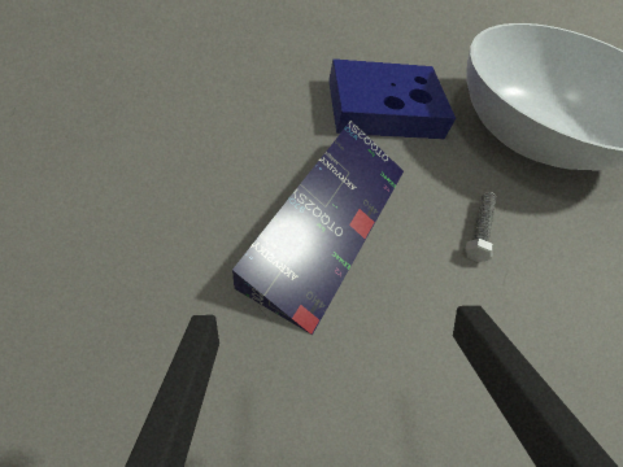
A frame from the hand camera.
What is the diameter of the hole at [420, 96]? 21 millimeters
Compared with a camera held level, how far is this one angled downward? 55°
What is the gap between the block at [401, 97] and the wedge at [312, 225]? 13 millimeters
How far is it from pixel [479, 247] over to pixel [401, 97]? 149 millimeters
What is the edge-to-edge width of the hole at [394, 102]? 18 millimeters
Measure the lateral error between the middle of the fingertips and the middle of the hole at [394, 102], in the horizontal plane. 237 millimeters
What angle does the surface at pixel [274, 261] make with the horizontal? 24°
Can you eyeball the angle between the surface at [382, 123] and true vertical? 0°
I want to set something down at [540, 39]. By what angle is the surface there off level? 72°
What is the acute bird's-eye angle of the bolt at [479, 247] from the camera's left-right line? 66°
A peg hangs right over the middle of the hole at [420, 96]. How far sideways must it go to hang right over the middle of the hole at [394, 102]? 29 millimeters
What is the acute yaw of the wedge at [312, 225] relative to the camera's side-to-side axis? 62°
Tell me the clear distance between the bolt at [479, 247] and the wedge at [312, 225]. 61 millimeters
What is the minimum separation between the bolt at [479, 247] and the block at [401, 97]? 71 millimeters
